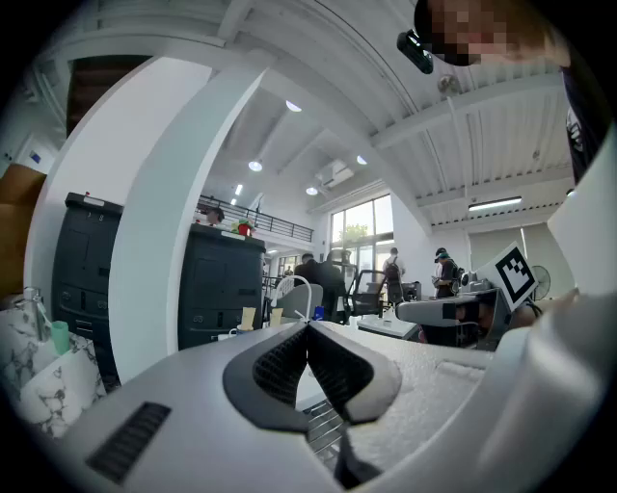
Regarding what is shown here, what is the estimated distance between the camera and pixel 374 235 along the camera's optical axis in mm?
5741

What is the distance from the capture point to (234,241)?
73.7cm

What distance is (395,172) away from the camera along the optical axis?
6.425ft

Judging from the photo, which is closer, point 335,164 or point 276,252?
point 335,164

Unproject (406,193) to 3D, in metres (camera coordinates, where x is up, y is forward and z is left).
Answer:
(0.978, 2.301, -1.818)

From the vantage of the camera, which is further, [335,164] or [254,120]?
[335,164]

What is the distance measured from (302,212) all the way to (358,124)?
254.62 inches

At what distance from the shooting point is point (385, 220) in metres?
5.42

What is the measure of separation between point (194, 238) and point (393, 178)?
2589mm

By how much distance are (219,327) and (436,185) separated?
3.77 meters

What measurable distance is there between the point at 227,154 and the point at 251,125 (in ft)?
5.68

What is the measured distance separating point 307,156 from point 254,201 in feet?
10.33

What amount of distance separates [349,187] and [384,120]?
4.73 metres

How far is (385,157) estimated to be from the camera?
1.73 metres

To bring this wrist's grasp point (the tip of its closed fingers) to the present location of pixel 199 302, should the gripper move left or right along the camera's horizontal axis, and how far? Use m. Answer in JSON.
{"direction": "left", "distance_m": 0.556}

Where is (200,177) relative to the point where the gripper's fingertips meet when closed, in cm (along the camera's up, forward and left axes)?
(32.3, 35.5, 43.2)

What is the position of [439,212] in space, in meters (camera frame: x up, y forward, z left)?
(0.912, 3.101, -3.555)

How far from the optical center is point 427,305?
0.13m

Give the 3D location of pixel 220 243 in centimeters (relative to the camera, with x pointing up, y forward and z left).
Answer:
(1.5, 71.9, 47.3)

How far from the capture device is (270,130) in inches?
165.25

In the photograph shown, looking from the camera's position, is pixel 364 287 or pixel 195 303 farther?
pixel 364 287

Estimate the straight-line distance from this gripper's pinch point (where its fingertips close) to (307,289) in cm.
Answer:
97.9

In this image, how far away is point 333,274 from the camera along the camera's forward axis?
1.55 meters

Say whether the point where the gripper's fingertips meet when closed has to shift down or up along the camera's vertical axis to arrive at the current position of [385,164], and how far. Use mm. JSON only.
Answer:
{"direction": "up", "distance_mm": 1203}

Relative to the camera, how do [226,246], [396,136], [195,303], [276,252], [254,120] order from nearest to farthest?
[195,303]
[226,246]
[396,136]
[254,120]
[276,252]

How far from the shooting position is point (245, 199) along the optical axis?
619.2cm

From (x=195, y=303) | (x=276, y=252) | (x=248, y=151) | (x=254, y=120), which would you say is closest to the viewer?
(x=195, y=303)
